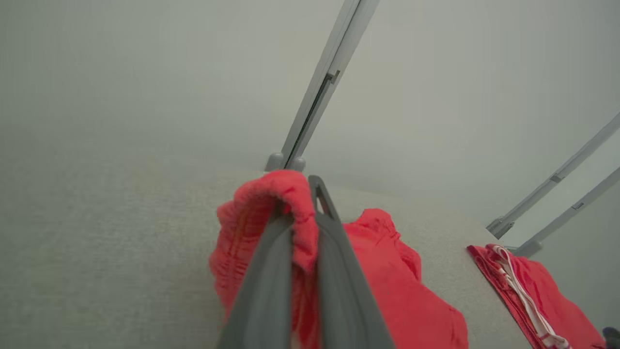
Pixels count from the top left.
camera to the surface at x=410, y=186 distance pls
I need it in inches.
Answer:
around 33.6 in
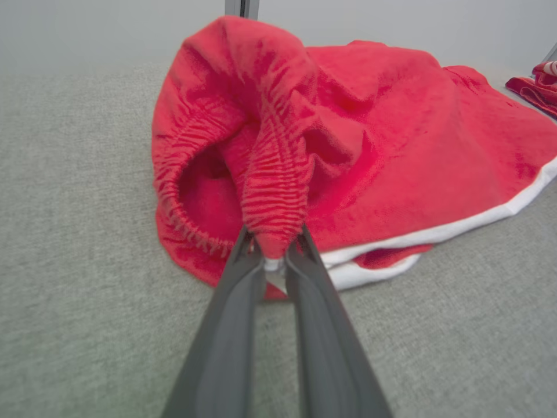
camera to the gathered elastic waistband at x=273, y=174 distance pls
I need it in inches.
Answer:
around 3.4 in
